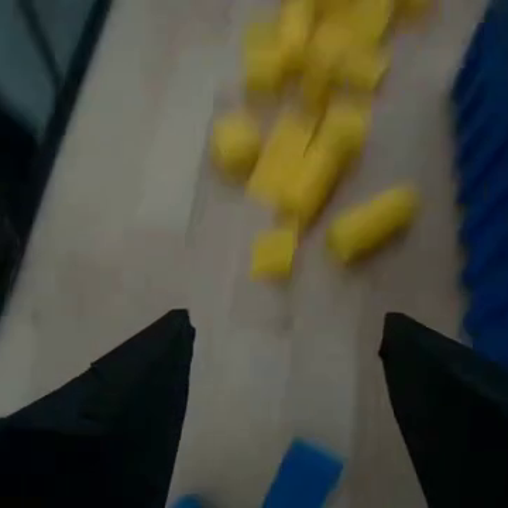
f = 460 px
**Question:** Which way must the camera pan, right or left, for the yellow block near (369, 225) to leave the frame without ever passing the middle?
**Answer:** left

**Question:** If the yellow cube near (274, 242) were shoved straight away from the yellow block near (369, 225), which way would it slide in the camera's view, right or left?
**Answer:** left

